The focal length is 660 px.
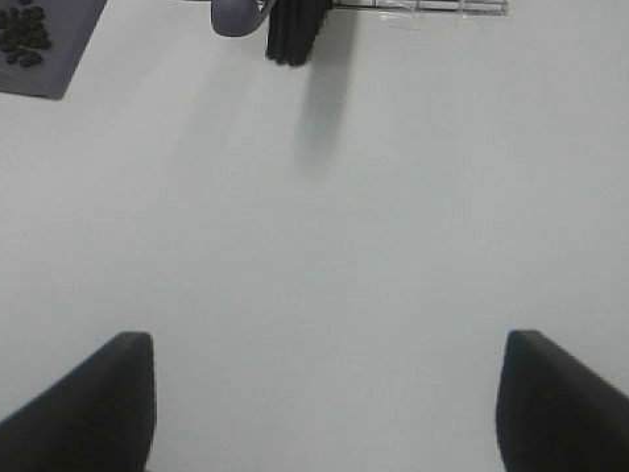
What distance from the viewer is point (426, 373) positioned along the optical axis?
36.3 centimetres

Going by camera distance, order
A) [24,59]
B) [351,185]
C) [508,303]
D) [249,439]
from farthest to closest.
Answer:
[24,59] → [351,185] → [508,303] → [249,439]

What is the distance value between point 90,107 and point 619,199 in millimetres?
382

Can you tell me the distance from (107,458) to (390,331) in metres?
0.291

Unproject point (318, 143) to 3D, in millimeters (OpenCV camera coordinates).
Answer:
(3, -67, 469)

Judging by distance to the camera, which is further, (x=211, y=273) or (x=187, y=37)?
(x=187, y=37)

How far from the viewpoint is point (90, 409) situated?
0.091 meters

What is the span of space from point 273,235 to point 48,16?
313 millimetres

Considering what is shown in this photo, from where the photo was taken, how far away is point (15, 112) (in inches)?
19.66

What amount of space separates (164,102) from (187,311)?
18.6cm

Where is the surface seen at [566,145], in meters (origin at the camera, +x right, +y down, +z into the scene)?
(0.176, -0.063, 0.459)

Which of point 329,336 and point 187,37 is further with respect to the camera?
point 187,37

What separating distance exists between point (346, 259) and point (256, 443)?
122 millimetres

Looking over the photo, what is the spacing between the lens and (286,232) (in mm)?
423

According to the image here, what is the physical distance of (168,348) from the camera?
37.9cm

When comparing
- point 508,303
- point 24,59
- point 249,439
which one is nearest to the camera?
point 249,439

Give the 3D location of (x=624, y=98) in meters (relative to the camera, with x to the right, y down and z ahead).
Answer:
(0.230, -0.102, 0.485)

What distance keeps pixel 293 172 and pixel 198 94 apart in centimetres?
11.1

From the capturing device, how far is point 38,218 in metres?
0.439

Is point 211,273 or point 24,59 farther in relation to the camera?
point 24,59

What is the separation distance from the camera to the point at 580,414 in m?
0.089

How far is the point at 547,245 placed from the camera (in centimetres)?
40.9

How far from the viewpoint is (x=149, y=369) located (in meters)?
0.118
